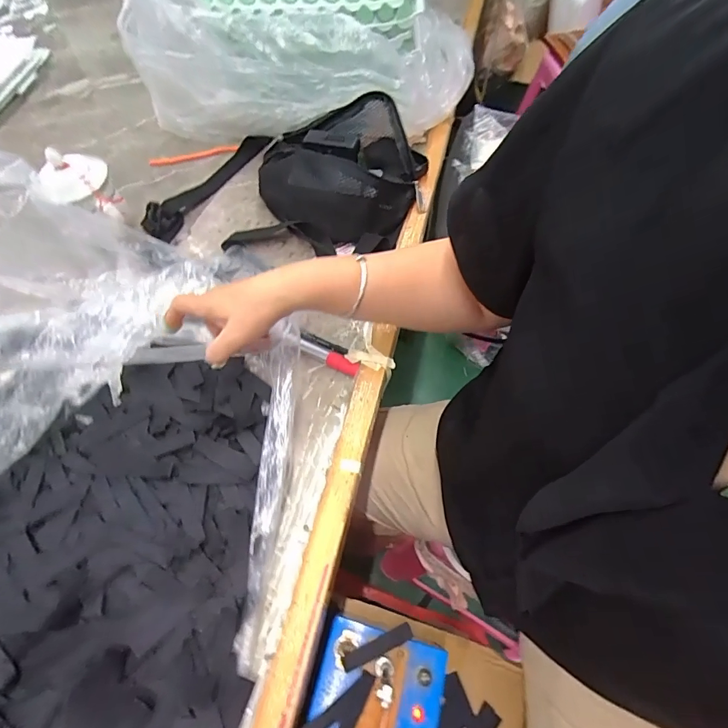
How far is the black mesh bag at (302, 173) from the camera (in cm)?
58.6
